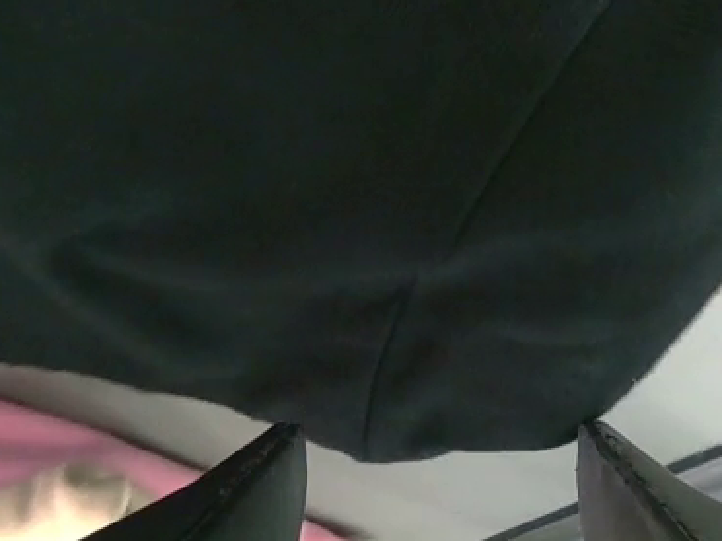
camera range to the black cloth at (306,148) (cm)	11.7
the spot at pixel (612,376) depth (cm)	13.6
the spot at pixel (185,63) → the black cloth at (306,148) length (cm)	2.0
